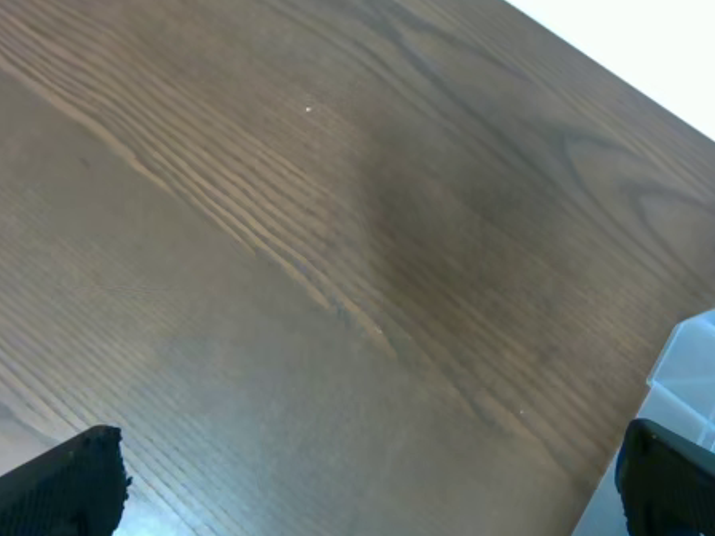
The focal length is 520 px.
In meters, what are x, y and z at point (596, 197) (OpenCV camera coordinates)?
(0.211, -0.063, 0.455)

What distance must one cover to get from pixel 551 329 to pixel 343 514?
21.4cm

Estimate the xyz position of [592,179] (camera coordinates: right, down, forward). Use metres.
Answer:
(0.210, -0.079, 0.460)

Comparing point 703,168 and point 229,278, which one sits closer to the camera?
point 229,278

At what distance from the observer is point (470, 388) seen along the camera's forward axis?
0.397 metres

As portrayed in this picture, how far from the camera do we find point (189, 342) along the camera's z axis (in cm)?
38.3

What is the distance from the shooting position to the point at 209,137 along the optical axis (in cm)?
42.9

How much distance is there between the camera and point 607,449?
15.61 inches

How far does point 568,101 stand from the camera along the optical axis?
18.88 inches

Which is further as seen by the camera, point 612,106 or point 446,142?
point 612,106

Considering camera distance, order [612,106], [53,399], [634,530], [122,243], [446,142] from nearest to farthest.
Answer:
1. [634,530]
2. [53,399]
3. [122,243]
4. [446,142]
5. [612,106]

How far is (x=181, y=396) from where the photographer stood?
0.373 meters

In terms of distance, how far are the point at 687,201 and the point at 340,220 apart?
1.036 feet

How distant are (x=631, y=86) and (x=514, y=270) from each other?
0.230m

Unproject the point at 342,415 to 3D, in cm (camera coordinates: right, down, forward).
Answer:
(-1.1, 10.9, 38.2)

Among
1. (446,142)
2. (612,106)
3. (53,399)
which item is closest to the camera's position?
(53,399)

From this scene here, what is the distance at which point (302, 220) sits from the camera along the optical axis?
418mm

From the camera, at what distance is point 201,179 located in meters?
0.418

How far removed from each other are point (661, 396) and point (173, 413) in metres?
0.370

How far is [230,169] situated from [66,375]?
0.196 meters

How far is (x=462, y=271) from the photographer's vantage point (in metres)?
0.422

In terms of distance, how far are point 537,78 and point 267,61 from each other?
0.249 metres

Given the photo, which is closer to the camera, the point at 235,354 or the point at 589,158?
the point at 235,354
